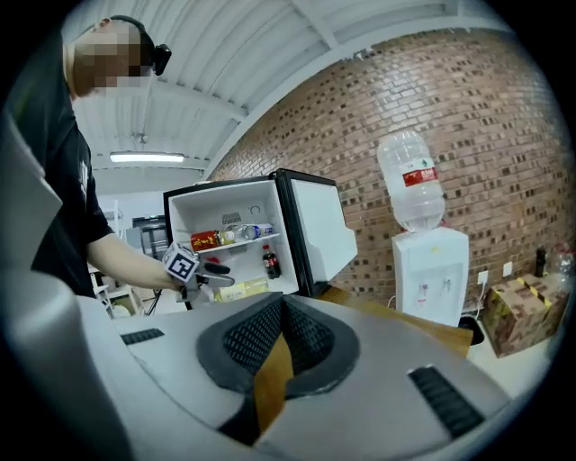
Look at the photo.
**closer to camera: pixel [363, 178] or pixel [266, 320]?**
Pixel [266, 320].

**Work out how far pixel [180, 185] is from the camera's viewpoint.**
Approximately 272.0 cm.

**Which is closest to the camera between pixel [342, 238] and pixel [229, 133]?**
Pixel [342, 238].

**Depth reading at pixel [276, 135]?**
Approximately 137.7 cm.

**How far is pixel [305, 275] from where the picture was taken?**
Approximately 46.3 cm.

